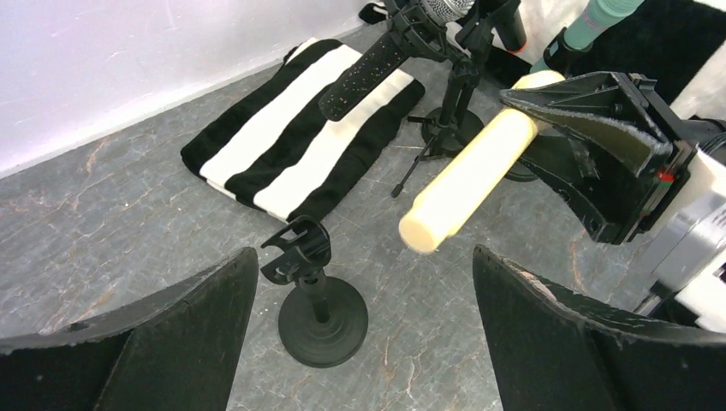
In reality, the cream-yellow microphone at x=449, y=199 is 31 mm wide.
Of the mint green microphone at x=568, y=42 and the cream-yellow microphone at x=449, y=199, the more distant from the viewpoint is the mint green microphone.
The black stand at x=324, y=312 sits 428 mm from the camera.
From the lens, the black clip at x=306, y=256 is about 277 mm away.
